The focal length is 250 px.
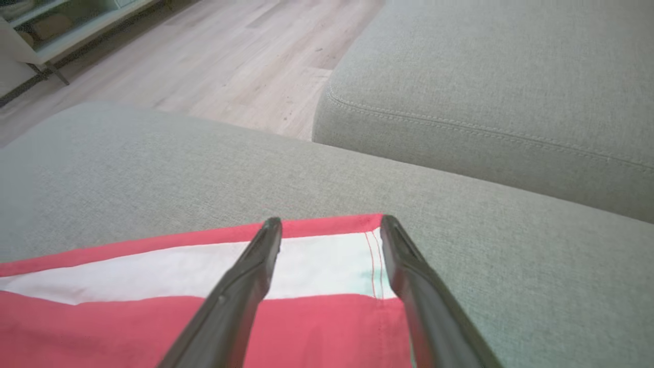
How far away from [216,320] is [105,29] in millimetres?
2250

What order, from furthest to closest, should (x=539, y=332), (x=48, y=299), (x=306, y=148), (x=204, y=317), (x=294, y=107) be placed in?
(x=294, y=107)
(x=306, y=148)
(x=48, y=299)
(x=539, y=332)
(x=204, y=317)

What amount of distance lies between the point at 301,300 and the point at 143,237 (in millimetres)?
140

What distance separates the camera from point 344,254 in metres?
0.151

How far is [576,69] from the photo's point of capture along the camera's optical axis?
270mm

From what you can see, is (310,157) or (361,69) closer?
(310,157)

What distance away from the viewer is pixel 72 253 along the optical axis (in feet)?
0.581

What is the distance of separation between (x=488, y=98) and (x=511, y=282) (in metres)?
0.226

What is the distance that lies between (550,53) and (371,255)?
348 millimetres

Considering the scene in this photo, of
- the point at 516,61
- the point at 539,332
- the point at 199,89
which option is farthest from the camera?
the point at 199,89

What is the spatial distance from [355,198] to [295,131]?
69.4cm

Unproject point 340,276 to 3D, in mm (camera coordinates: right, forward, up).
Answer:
(7, 144, -41)

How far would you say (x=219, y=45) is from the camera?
1305 mm

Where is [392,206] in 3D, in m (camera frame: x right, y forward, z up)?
(0.048, 0.186, -0.001)

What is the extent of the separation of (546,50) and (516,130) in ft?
0.419

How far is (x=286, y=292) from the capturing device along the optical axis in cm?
14.2

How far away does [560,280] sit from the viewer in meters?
0.141

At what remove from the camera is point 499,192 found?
0.191m

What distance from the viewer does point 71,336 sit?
13.4 cm

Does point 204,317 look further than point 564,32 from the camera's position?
No

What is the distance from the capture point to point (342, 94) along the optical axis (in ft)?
1.145

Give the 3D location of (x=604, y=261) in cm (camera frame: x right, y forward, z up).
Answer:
(17.0, 14.6, -3.5)

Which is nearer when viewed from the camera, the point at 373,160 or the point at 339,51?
the point at 373,160
